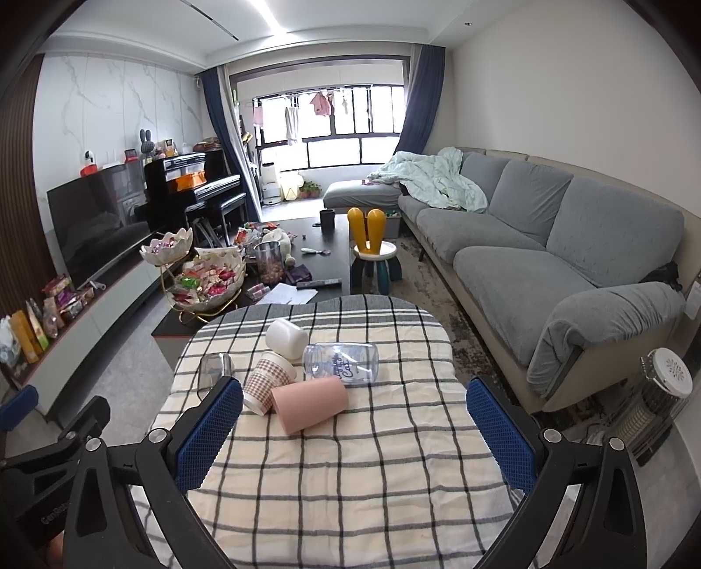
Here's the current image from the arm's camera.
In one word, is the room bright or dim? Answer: Bright
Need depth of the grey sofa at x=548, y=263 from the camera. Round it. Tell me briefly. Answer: The camera is 101 cm from the grey sofa at x=548, y=263.
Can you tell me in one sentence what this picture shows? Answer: A living room seen from behind two gripper jaws, with several cups on a checked cloth in front, a cluttered dark coffee table beyond it, and a long couch along the right wall.
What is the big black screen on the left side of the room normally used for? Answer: It is used for watching shows and films.
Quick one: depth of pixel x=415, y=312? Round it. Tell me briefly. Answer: 62 cm or so.
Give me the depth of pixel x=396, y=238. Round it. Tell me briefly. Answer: Somewhere near 247 cm.
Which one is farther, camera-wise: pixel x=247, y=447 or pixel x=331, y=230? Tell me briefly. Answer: That's pixel x=331, y=230.
